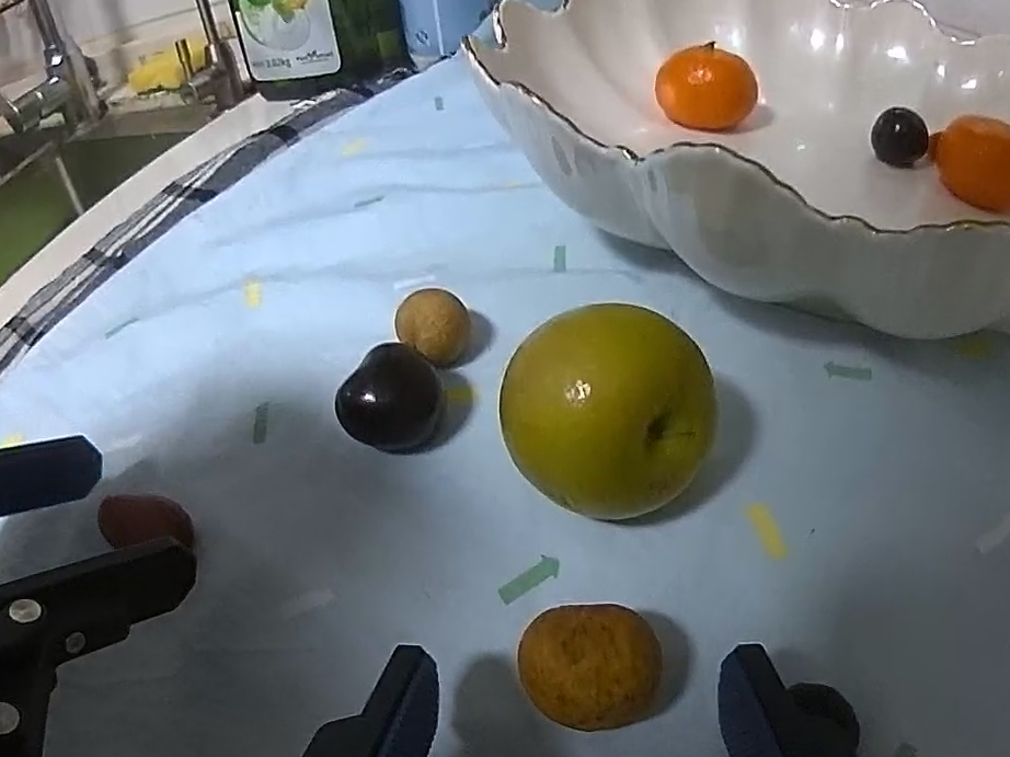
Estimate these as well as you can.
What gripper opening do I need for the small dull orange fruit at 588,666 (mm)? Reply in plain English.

In reality, the small dull orange fruit at 588,666 is 28 millimetres wide.

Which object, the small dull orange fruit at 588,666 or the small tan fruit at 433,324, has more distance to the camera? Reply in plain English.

Looking at the small dull orange fruit at 588,666 and the small tan fruit at 433,324, the one further back is the small tan fruit.

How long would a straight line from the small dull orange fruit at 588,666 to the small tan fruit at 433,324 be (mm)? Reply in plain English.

A straight line from the small dull orange fruit at 588,666 to the small tan fruit at 433,324 would be 111 millimetres long.

